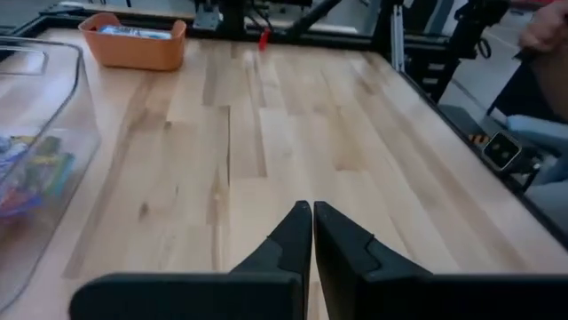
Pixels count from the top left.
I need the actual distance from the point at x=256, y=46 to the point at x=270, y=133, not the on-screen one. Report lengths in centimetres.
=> ~32.6 cm
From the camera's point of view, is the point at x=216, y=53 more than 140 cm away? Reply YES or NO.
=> NO
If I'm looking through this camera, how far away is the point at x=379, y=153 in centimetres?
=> ~40.3 cm
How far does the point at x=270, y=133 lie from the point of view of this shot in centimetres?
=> ~40.5 cm
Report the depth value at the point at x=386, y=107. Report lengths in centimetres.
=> ~50.7 cm
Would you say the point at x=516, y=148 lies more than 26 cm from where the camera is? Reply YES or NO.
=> YES
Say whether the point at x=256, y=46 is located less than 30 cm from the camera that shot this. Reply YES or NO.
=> NO
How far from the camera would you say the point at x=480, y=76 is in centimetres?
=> ~296.7 cm
